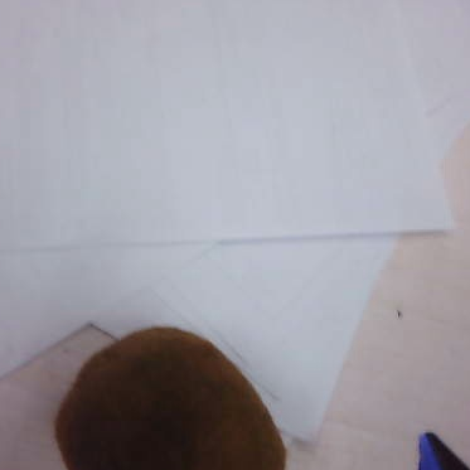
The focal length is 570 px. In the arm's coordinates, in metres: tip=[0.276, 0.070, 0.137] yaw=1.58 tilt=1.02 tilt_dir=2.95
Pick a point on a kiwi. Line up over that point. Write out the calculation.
Kiwi: pixel (169, 426)
Where the gripper would land: (143, 456)
Error right in the picture ≈ 0.006 m
Error up in the picture ≈ 0.008 m
Picture right, in the arm's axes = (cos(yaw), sin(yaw)) = (cos(1.58), sin(1.58)) = (-0.009, 1.000)
Picture up, in the arm's axes = (-sin(yaw), cos(yaw)) = (-1.000, -0.009)
Move = error right · picture right + error up · picture up = 0.006 · (-0.009, 1.000) + 0.008 · (-1.000, -0.009) = (-0.008, 0.006) m
Goal = tip + move = (0.276, 0.070) + (-0.008, 0.006) = (0.268, 0.076) m
Distance to move = √((-0.008)² + 0.006²) = 0.010 m
Lined up to begin with (within 0.02 m)? 0.010 < 0.02, so yes
